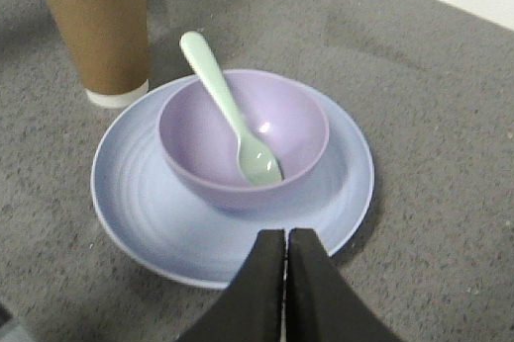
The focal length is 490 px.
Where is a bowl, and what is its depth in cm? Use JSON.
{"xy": [283, 114], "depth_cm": 43.3}
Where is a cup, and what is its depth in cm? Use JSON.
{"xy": [96, 0], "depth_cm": 36.8}
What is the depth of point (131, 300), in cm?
32.9
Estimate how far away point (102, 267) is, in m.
0.344
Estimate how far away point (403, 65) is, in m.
0.543
